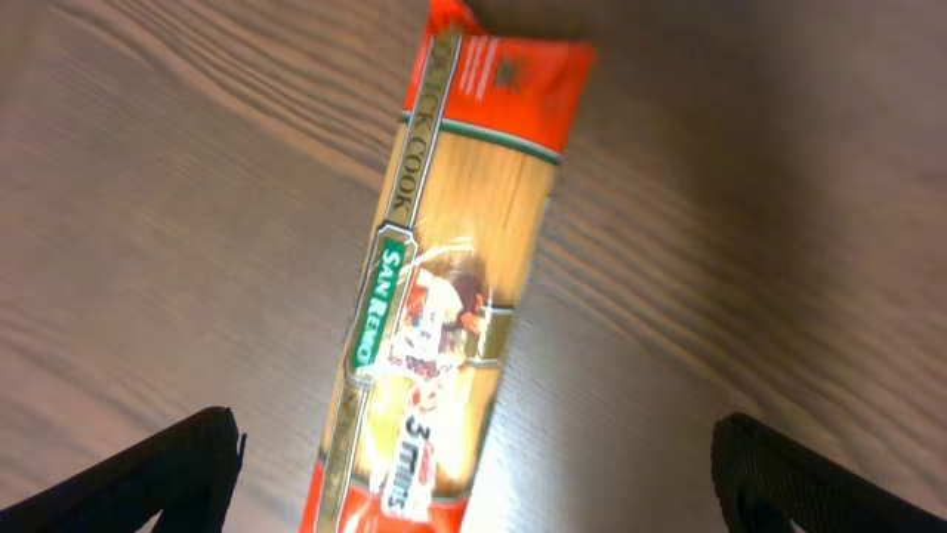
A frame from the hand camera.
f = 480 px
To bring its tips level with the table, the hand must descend 0.167m.
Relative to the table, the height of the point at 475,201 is 0.035m.
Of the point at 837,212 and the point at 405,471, the point at 837,212 is lower.
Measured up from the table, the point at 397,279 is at 0.034m.
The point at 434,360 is 0.034m above the table.
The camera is 0.257m above the table.
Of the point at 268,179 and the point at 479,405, the point at 268,179 is lower.
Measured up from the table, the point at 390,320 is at 0.034m.
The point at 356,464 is 0.033m above the table.
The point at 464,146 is 0.036m above the table.
